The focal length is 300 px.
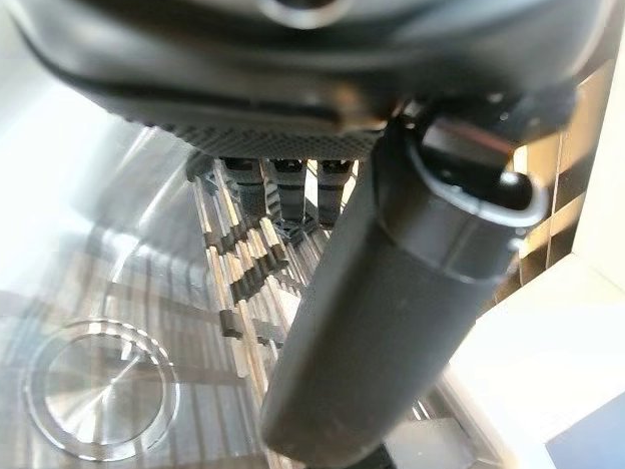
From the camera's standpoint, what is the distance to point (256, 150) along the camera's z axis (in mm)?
83

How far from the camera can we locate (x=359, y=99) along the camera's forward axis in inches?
2.14

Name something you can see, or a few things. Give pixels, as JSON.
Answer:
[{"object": "round drain", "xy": [101, 401]}]

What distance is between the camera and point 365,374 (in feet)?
0.206

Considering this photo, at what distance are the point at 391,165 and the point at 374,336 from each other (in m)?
0.032

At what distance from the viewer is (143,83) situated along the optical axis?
0.174 ft

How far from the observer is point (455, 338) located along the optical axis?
60mm

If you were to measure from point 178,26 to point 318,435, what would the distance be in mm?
87

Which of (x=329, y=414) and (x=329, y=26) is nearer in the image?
(x=329, y=26)

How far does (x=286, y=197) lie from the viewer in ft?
0.494

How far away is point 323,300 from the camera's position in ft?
0.213

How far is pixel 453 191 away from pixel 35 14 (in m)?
0.070

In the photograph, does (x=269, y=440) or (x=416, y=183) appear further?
(x=269, y=440)

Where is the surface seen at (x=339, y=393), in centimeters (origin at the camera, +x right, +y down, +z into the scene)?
(0.6, 3.6, 6.7)

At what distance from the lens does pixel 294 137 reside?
0.243ft

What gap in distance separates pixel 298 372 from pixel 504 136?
6.5cm

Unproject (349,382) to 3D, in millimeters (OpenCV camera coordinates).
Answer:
(8, 32, 65)
